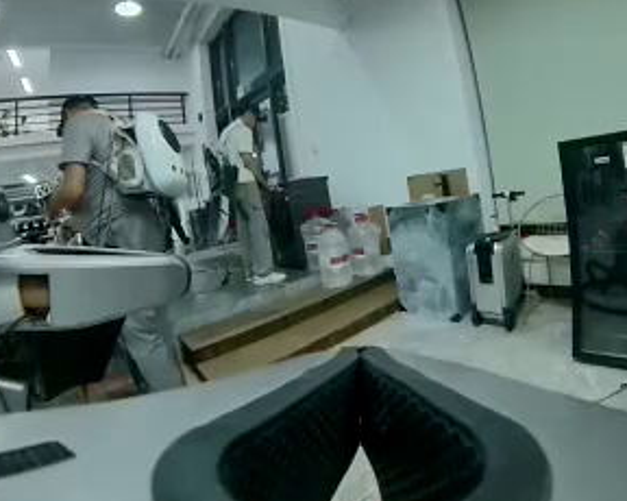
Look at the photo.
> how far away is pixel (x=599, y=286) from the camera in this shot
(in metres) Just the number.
1.14
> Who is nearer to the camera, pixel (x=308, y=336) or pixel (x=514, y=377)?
pixel (x=514, y=377)
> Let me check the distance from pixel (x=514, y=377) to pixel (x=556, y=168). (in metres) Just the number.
1.54
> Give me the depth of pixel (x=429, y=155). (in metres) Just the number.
2.55
